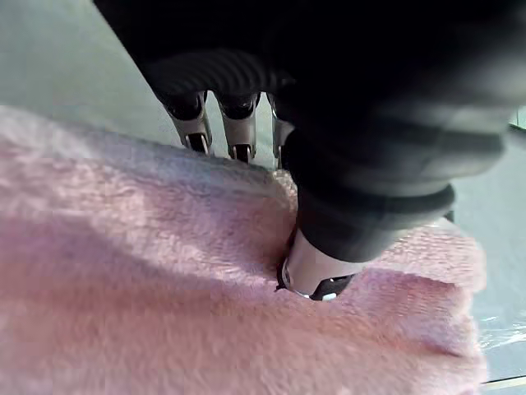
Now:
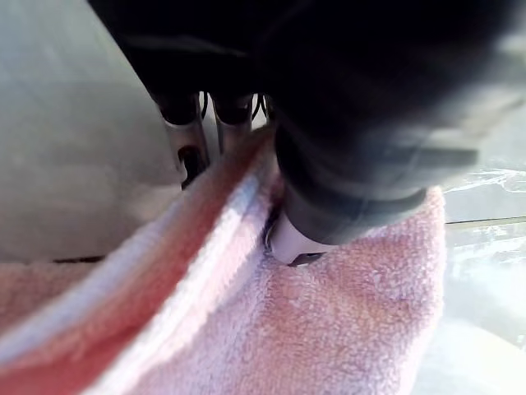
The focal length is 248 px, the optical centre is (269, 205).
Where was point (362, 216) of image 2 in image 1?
on the gripper
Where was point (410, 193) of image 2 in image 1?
on the gripper
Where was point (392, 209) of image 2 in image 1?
on the gripper
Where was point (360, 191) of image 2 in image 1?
on the gripper
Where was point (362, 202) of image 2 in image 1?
on the gripper
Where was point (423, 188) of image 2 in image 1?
on the gripper
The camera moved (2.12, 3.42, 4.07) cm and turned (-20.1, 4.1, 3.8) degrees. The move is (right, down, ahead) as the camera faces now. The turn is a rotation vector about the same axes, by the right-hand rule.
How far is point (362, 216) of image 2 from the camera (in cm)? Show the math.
In image 1: it moves with the camera, so can't triangulate
Estimated depth ~ 7.7 cm
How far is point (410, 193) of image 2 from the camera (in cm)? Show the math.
In image 1: it moves with the camera, so can't triangulate
Estimated depth ~ 7.2 cm
